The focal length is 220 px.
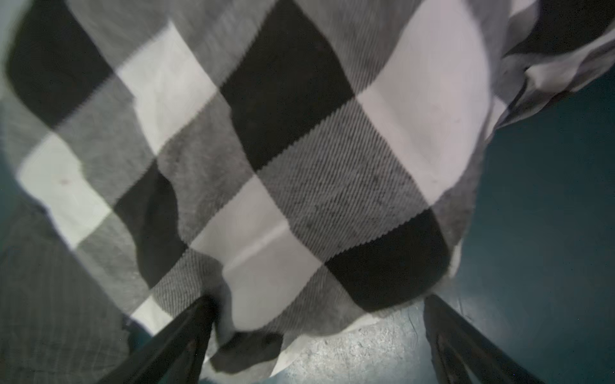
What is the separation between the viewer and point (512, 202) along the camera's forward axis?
161mm

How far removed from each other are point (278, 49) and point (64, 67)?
8.2 cm

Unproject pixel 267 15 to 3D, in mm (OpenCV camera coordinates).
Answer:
(-14, -53, 71)

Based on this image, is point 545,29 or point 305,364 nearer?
point 545,29

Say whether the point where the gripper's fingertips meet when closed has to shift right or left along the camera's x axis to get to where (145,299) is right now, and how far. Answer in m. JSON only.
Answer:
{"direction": "left", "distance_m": 0.072}

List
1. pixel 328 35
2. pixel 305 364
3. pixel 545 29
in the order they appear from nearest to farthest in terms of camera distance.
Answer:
pixel 328 35 → pixel 545 29 → pixel 305 364

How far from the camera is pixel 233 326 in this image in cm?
9.4

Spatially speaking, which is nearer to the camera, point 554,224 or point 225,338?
point 225,338

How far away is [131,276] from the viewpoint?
97 mm

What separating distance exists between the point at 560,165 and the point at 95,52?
0.27m

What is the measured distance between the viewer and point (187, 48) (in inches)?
2.97

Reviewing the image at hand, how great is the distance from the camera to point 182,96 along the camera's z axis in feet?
0.26

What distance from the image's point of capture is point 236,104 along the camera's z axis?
7.8 centimetres

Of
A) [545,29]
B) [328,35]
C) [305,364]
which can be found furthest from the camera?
[305,364]

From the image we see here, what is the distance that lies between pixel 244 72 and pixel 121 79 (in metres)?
0.05

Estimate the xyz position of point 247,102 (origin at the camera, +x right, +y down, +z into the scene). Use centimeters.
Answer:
(-2.2, -2.8, 7.7)

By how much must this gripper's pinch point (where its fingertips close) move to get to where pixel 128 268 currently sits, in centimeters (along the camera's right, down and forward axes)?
(-8.0, -1.6, 0.3)

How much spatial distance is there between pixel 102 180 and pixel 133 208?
1.6 cm

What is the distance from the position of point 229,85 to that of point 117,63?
0.04 metres

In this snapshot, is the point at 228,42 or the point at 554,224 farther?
the point at 554,224

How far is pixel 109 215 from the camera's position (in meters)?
0.09

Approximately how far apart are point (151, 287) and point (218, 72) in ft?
0.29

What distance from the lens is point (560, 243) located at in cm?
15.4

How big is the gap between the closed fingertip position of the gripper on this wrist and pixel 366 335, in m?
0.13

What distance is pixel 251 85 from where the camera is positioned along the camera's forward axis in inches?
3.00

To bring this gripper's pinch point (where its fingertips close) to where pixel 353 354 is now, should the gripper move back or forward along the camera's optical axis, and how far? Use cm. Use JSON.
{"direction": "forward", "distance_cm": 10.0}

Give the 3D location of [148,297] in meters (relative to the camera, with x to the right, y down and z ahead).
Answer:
(-0.071, 0.045, 0.095)
